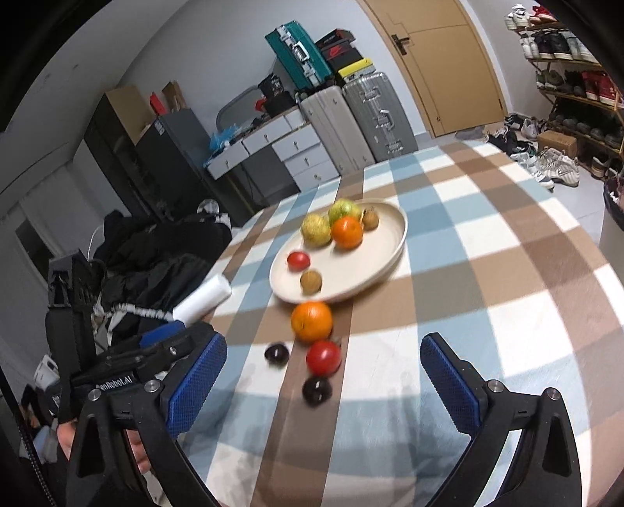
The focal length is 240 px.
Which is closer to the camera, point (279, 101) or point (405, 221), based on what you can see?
point (405, 221)

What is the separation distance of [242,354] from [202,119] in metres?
2.660

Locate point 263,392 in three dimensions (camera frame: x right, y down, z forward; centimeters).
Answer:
(-6.2, 12.6, 21.9)

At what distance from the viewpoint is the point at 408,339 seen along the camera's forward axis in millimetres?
190

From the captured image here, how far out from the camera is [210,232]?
0.882 meters

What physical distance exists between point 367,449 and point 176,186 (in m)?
2.534

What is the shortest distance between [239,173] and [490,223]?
94.99 inches

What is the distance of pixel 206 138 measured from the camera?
1974mm

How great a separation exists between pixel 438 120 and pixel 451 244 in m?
2.419

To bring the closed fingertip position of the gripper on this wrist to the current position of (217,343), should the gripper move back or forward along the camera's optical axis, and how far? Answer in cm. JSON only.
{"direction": "back", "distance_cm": 3.7}

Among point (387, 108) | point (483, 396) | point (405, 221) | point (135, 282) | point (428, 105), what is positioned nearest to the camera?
point (483, 396)

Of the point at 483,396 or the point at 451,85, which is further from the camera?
the point at 451,85

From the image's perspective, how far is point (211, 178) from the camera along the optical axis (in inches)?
76.84

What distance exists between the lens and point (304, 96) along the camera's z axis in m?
1.450

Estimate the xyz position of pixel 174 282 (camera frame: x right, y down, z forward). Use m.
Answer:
(-0.493, 0.041, 0.685)

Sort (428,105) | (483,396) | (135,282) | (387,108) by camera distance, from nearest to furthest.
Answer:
(483,396) → (135,282) → (387,108) → (428,105)

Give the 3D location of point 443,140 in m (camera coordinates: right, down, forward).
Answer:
(1.105, -1.198, 1.773)

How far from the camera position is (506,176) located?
271 millimetres

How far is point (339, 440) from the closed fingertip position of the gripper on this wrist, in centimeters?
9.7

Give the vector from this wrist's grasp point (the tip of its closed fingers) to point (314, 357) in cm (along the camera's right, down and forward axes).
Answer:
(-0.8, 3.7, 6.4)

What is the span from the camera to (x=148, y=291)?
2.109 ft

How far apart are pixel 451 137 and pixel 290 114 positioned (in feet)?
4.734

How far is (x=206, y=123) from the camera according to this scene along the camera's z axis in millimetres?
1968

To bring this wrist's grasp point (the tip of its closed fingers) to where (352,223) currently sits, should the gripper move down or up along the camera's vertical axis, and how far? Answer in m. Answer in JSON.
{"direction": "up", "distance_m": 0.097}

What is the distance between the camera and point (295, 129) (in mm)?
1641

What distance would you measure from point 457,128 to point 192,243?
2552 millimetres
